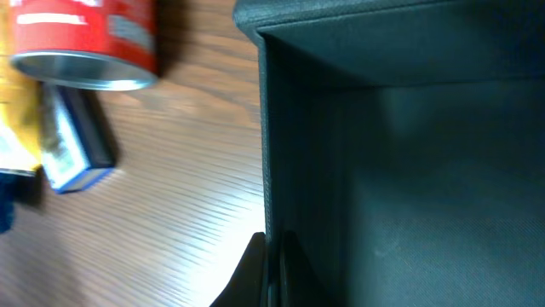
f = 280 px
Can you see whether the spot at (25, 148) or the spot at (456, 16) is farther from the camera? Reply in plain English. -> My answer is the spot at (25, 148).
the camera and the spot at (197, 100) more than 8 centimeters apart? -> Yes.
For the log: distance between the spot at (183, 129) and the spot at (361, 93)? Reply in plain English. -> My estimate is 11.1 centimeters.
Please tell me the depth of the spot at (414, 119) as seen from the camera. Reply in plain English. -> Looks like 13.3 centimeters.
How far does the spot at (300, 262) lie from the point of view of this shot? Reply in plain English. -> 7.3 centimeters, roughly.
Work out how much farther the spot at (183, 129) lies from the camera than the spot at (361, 93) does. Reply in plain English. -> That's about 4.0 centimeters.
